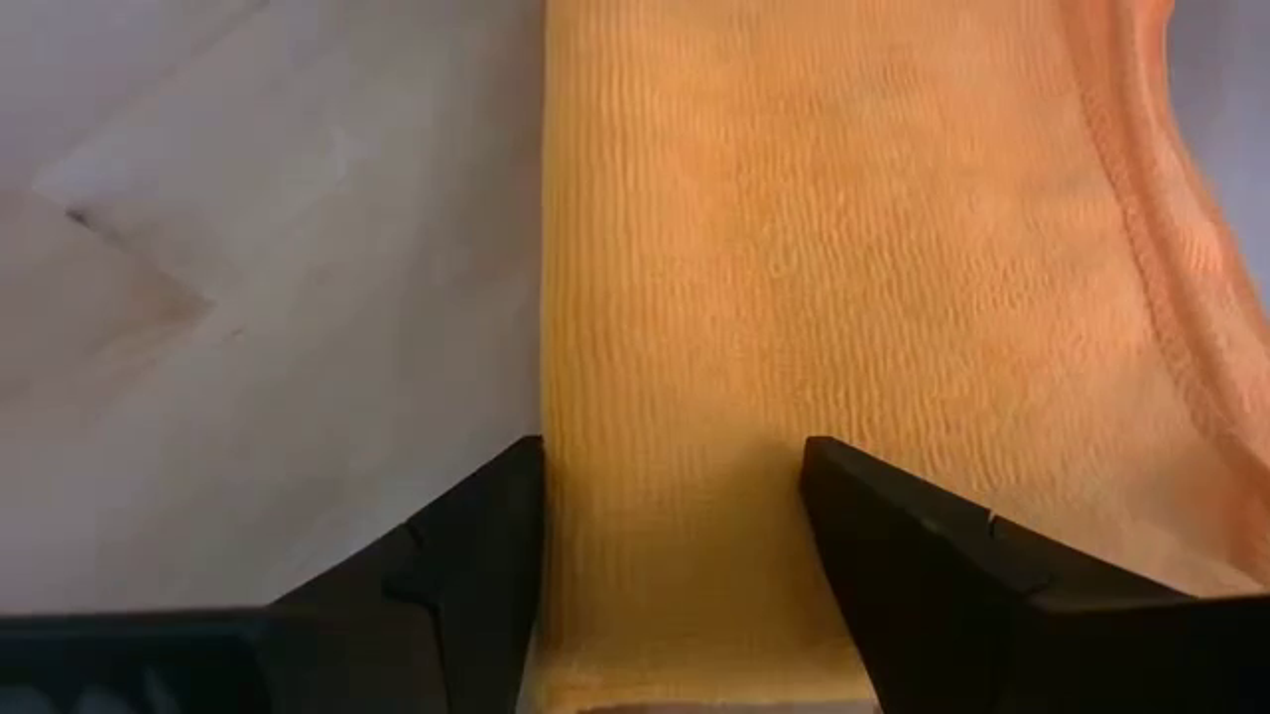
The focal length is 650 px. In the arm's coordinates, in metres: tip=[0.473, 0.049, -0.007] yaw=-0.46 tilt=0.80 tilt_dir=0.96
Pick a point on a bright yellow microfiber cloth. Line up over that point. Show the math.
Bright yellow microfiber cloth: pixel (893, 256)
Going straight down, the gripper lands at: (696, 466)
Offset right in the image ≈ 0.042 m
Offset up in the image ≈ 0.044 m
Image right, in the arm's axes = (cos(yaw), sin(yaw)) = (cos(-0.46), sin(-0.46)) = (0.896, -0.444)
Image up, in the arm's axes = (-sin(yaw), cos(yaw)) = (0.444, 0.896)
Move = offset right × image right + offset up × image up = 0.042 × (0.896, -0.444) + 0.044 × (0.444, 0.896) = (0.057, 0.021) m
Target = tip + move = (0.473, 0.049) + (0.057, 0.021) = (0.530, 0.070) m
Distance to move = √(0.057² + 0.021²) = 0.061 m
Lined up to begin with (within 0.02 m)? 0.061 ≥ 0.02, so no
